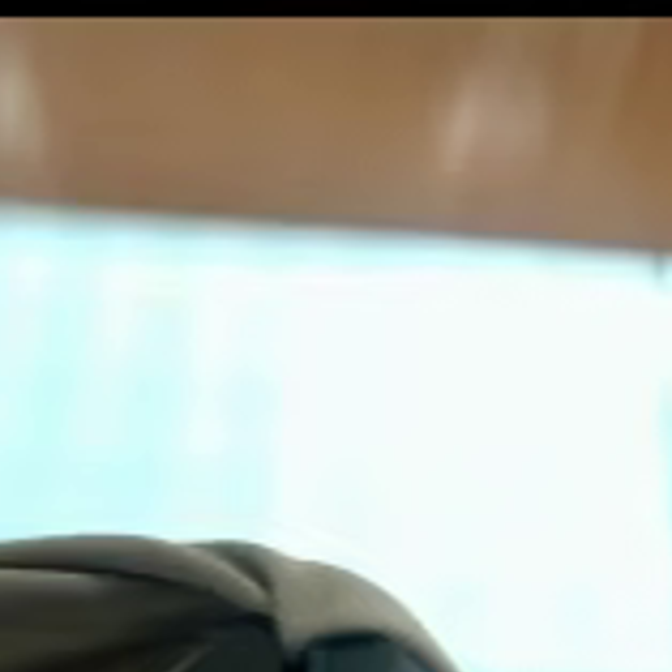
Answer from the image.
- What is the depth value of the surface at (511, 361) (mm)? Answer in a sentence.
- Measured from the camera, the surface at (511, 361) is 773 mm away.
- How much distance separates the camera from the surface at (627, 541) (mm)? Answer in a sentence.
- From the viewpoint of this photo, the surface at (627, 541) is 700 mm away.
- Compute the depth of the surface at (391, 434) in camera coordinates. Report lengths in mm. Answer in a sentence.
- Measured from the camera, the surface at (391, 434) is 734 mm away.
- What distance separates the surface at (562, 169) from the camera (mm)? Answer in a sentence.
- From where the picture was taken, the surface at (562, 169) is about 805 mm away.
- Please tell me the depth of the surface at (605, 460) as seen from the camera. Report lengths in mm. Answer in a sentence.
- From where the picture was taken, the surface at (605, 460) is about 732 mm away.
